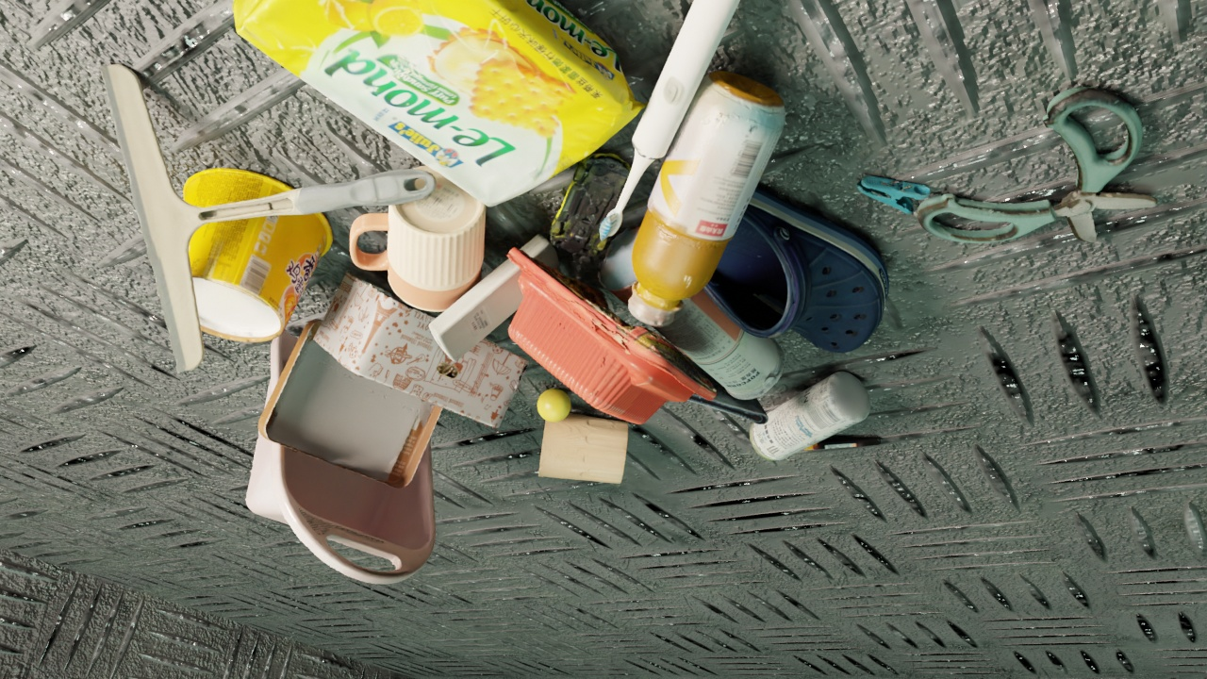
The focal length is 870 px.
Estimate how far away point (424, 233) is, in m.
0.703
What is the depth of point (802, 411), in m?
0.942
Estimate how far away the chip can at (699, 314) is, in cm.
81.1
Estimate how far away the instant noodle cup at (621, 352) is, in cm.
74.6
